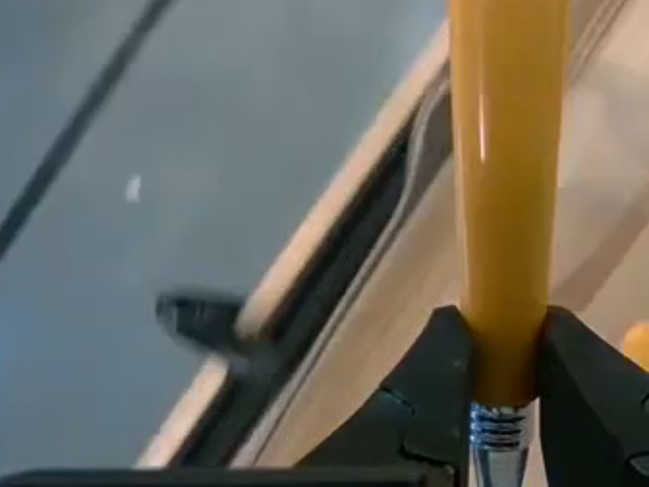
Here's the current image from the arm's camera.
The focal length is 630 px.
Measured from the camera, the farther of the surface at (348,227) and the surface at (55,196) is the surface at (55,196).
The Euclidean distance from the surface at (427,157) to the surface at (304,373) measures 123 mm.
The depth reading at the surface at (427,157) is 299 mm.
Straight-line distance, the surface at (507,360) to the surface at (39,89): 2064 mm.
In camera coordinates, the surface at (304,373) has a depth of 318 mm.
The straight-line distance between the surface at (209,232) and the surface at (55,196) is 534 mm.
